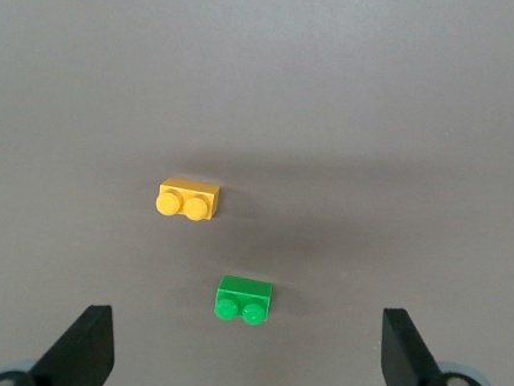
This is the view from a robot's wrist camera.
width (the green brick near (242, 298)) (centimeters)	4.3
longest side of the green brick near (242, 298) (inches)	2.5
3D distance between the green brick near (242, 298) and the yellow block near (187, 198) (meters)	0.134
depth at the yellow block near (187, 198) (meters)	0.511
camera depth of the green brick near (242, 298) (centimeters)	52.9
